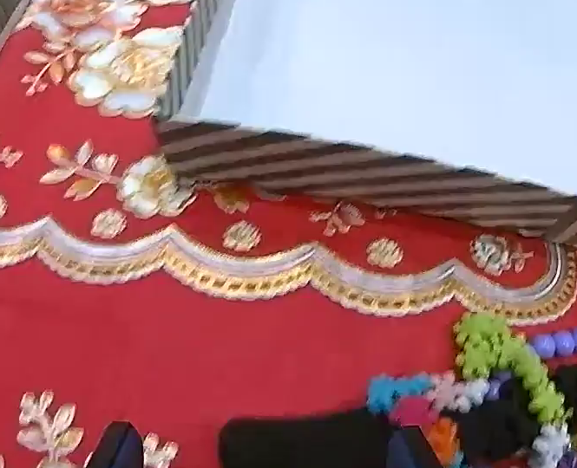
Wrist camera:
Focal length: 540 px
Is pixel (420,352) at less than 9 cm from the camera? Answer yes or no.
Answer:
No
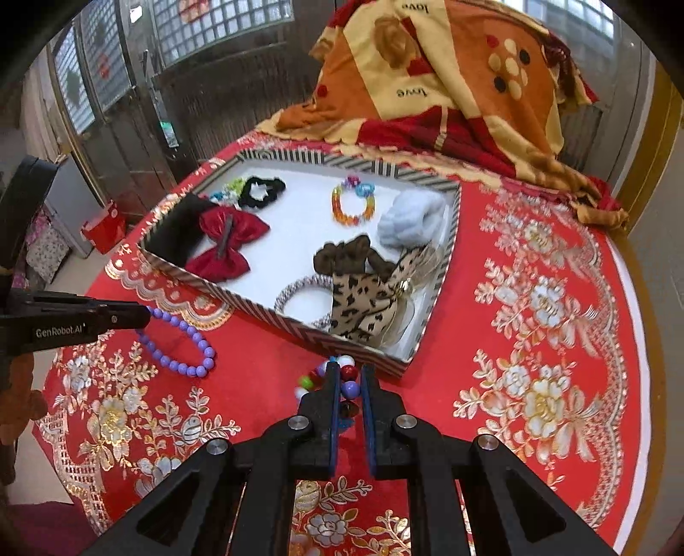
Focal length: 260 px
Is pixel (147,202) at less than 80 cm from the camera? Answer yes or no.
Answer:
No
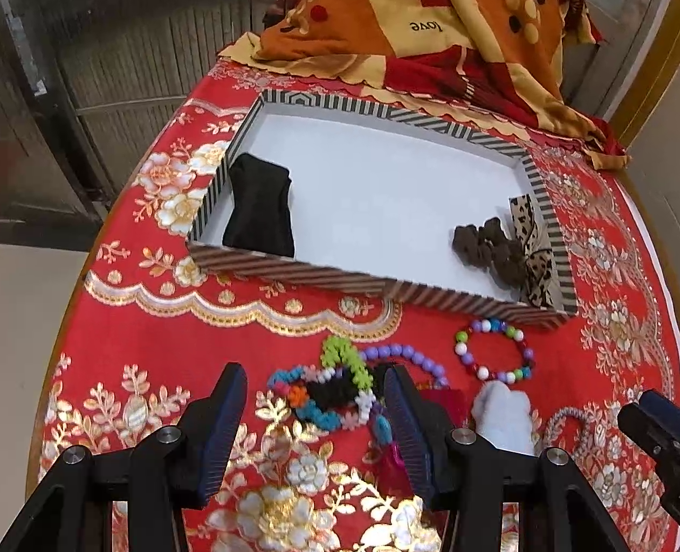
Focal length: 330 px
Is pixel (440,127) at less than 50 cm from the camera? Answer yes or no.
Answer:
Yes
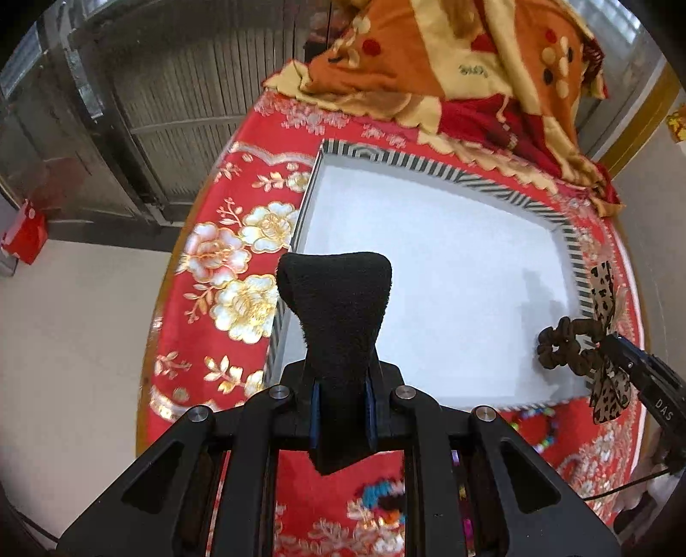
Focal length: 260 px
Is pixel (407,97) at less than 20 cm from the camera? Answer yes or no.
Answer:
No
